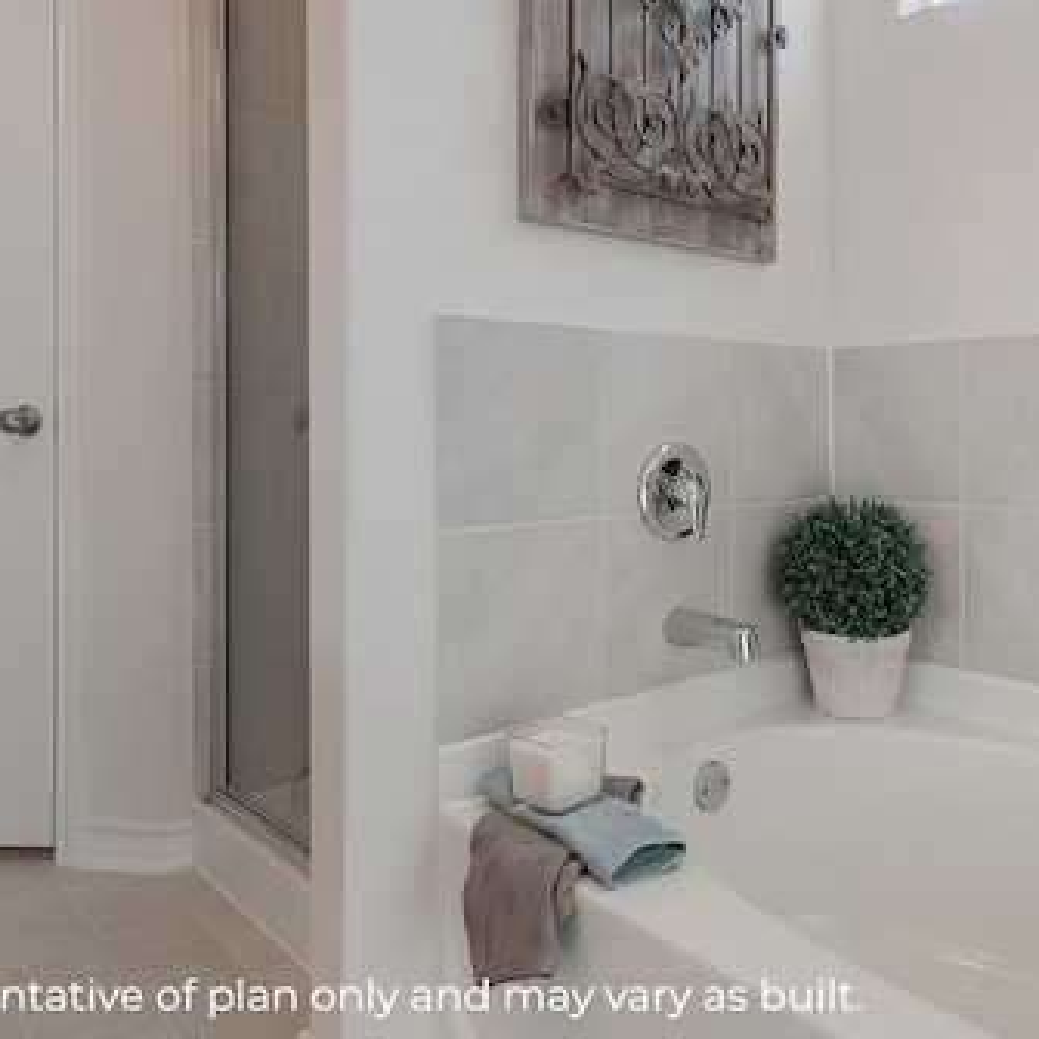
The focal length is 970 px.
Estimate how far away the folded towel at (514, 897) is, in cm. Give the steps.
Edge pixels: (505, 812), (479, 985)
Real span ≈ 19.2 cm
Span in the image = sqrt((505 - 479)^2 + (985 - 812)^2) = 175 px
Distance from the camera = focal length * real span / span in the image = 970 * 19.2 / 175 = 106.4 cm
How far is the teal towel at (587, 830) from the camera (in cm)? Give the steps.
Edge pixels: (502, 768), (655, 877)
Real span ≈ 21.2 cm
Span in the image = sqrt((655 - 502)^2 + (877 - 768)^2) = 188 px
Distance from the camera = focal length * real span / span in the image = 970 * 21.2 / 188 = 109.4 cm
